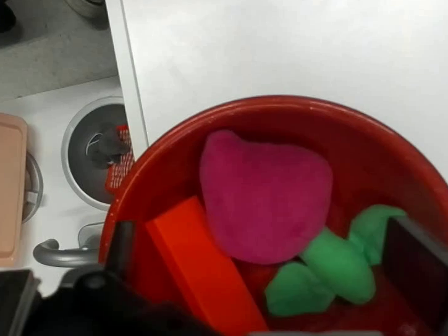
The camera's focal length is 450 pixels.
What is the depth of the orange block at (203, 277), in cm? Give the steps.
True size ~ 3.0 cm
Endpoints: (180, 291), (232, 261)
Size in pixels = sqrt((232 - 180)**2 + (291 - 261)**2) = 60 px
Distance from the camera = focal length * true size / size in pixels = 450 * 3.0 / 60 = 22.5 cm
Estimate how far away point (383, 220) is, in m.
0.209
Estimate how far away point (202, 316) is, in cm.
21.5
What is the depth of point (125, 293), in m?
0.110
